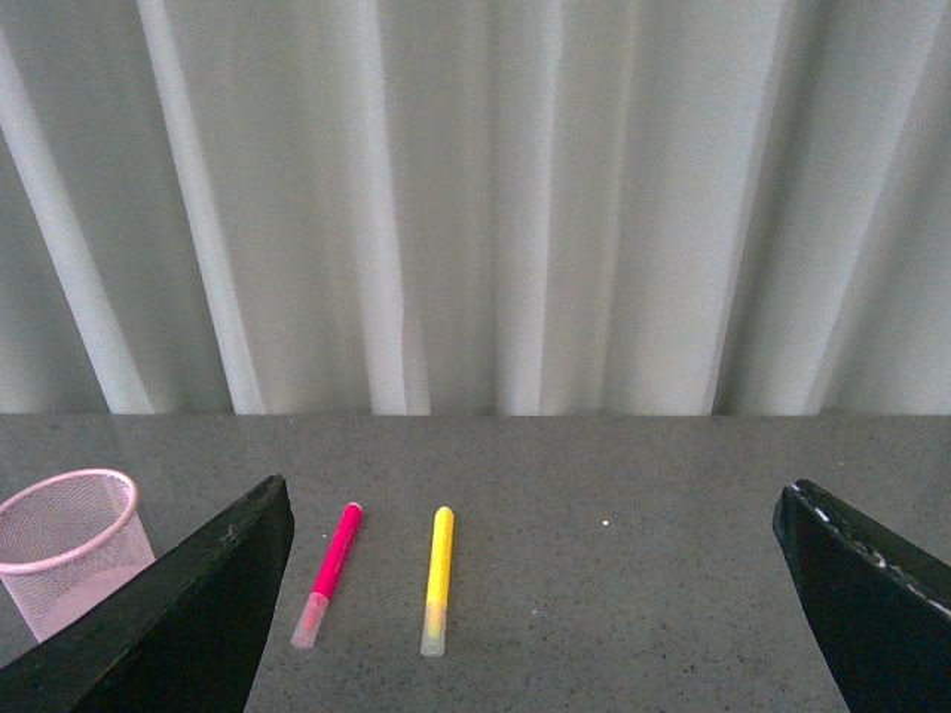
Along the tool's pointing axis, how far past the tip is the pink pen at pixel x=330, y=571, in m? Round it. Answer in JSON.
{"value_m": 0.23}
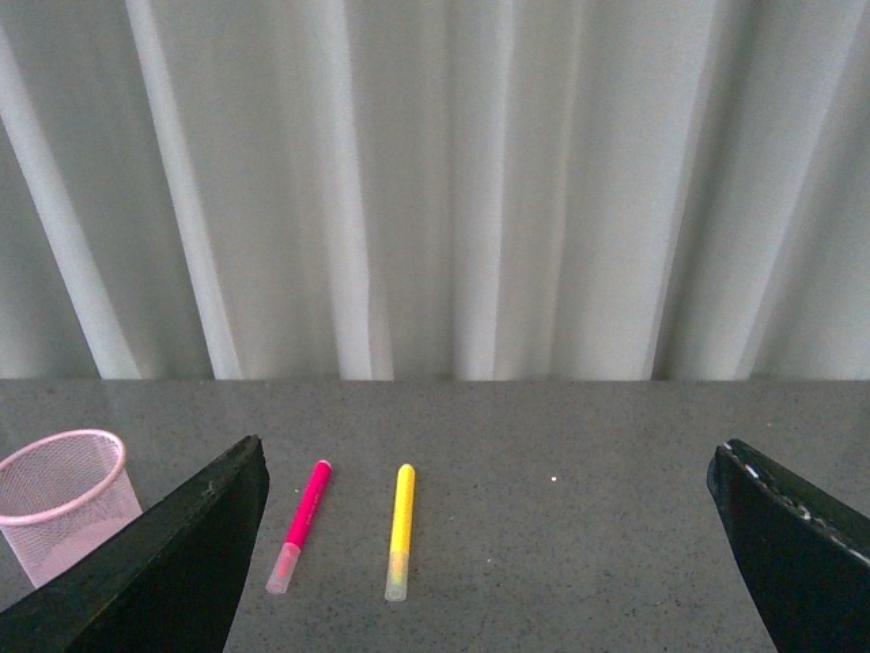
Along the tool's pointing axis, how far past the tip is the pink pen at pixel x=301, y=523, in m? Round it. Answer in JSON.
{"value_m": 0.23}
